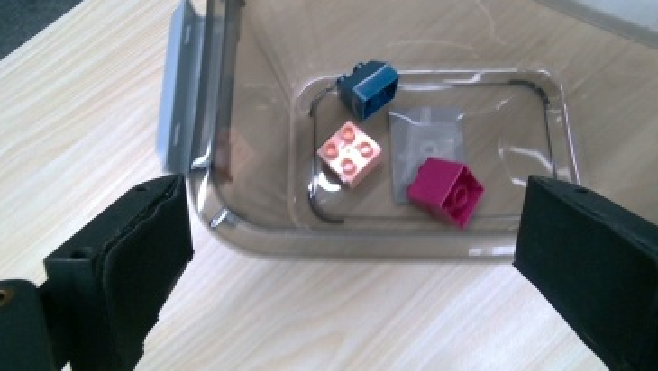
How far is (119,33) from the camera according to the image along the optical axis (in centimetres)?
33.2

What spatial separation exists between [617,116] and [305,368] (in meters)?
0.278

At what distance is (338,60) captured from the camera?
305mm

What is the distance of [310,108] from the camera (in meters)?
0.296

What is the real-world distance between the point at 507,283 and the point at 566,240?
197 millimetres

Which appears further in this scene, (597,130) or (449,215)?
(597,130)

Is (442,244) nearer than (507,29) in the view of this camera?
Yes

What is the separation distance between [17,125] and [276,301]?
0.265 meters

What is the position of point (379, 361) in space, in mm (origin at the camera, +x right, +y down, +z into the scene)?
(32, 112, 253)

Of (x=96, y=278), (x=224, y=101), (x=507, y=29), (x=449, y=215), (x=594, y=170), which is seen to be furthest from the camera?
(x=507, y=29)

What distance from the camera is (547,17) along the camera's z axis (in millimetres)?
302

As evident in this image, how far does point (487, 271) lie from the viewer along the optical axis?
26.1cm

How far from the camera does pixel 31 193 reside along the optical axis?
0.300 meters

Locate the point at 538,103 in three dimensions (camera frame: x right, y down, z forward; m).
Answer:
(0.151, -0.060, 0.285)

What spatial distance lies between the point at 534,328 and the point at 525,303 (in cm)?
1.6

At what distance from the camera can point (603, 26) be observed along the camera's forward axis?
0.295m

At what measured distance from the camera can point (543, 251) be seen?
3.49 inches
